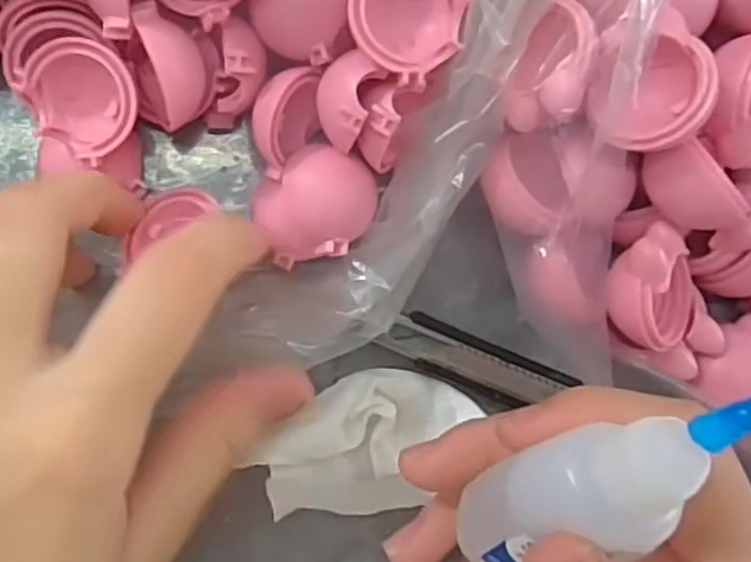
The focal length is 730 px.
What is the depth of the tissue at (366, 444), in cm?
20.5
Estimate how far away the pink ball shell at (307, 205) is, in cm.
20.2
